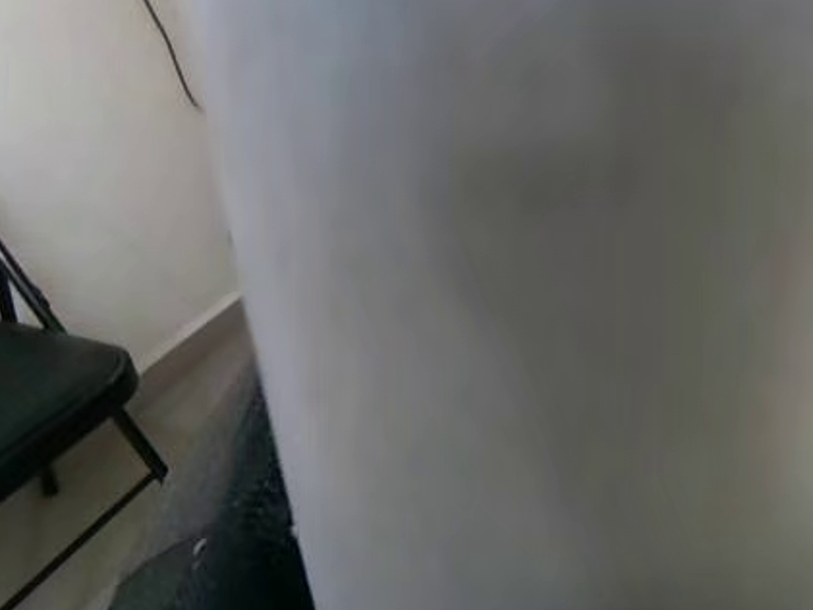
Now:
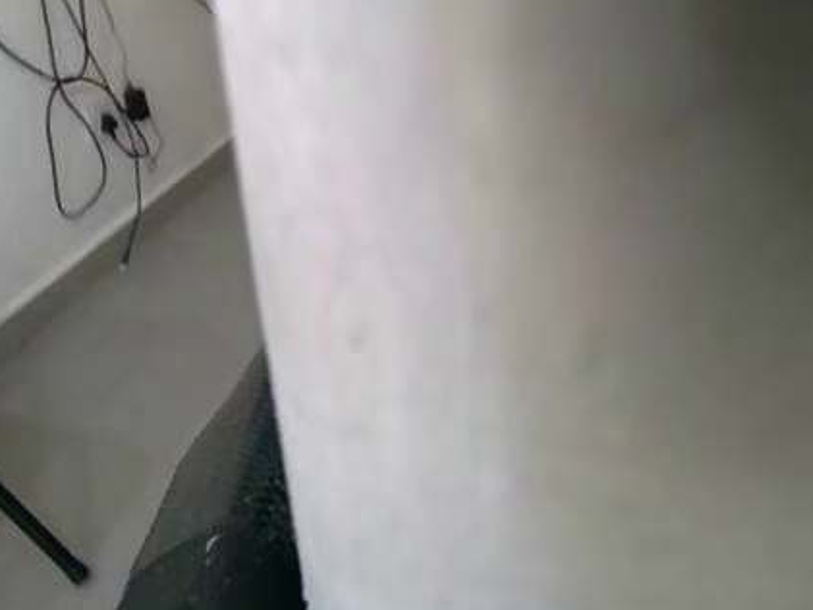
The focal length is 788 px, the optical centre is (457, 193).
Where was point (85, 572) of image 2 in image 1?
hidden
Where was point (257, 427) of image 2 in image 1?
on the gripper
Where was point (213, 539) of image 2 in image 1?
on the gripper
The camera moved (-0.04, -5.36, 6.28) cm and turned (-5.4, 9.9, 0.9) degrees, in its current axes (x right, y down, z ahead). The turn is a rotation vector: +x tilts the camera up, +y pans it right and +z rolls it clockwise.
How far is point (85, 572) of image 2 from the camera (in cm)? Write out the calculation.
Match in image 1: hidden, so can't triangulate
Depth ≈ 92.4 cm
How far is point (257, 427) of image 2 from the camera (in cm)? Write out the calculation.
Match in image 1: it moves with the camera, so can't triangulate
Depth ≈ 7.2 cm
